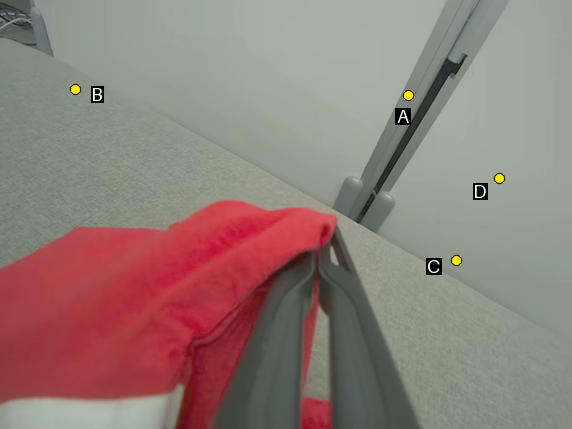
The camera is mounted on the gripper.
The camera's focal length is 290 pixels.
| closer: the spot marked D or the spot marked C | The spot marked D. |
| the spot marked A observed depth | 0.44 m. |
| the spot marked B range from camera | 0.36 m. |
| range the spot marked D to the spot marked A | 0.20 m. |
